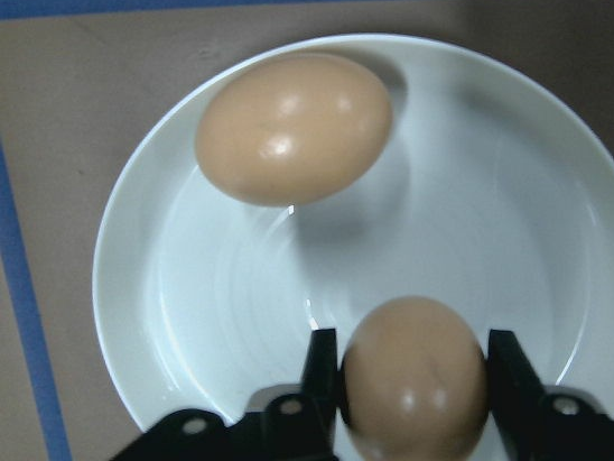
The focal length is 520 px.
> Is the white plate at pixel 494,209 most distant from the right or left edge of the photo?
left
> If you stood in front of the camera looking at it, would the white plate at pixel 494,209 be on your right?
no
